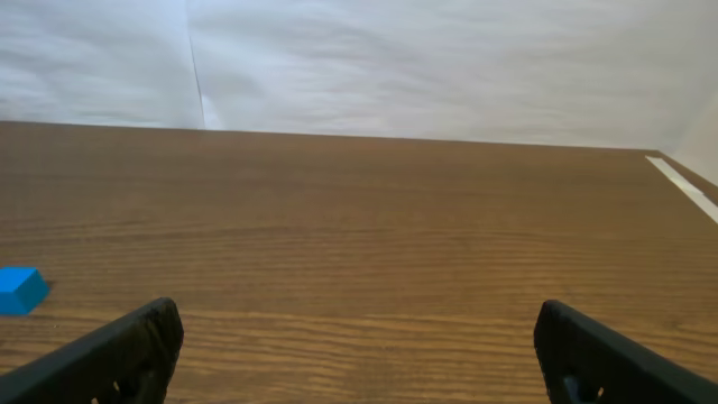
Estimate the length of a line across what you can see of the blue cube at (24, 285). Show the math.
Actual size: about 3.8 cm
Opposite edges: (24, 267), (24, 314)
Apparent size = 314 - 267 = 47 px
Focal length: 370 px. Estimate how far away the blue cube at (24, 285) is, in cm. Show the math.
Distance from the camera = focal length * actual size / apparent size = 370 * 3.8 / 47 = 29.9 cm
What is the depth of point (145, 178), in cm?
48.1
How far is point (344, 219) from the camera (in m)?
0.433
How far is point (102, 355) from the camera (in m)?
0.072
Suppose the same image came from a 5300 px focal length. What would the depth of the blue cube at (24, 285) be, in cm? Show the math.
Distance from the camera = focal length * actual size / apparent size = 5300 * 3.8 / 47 = 428.5 cm
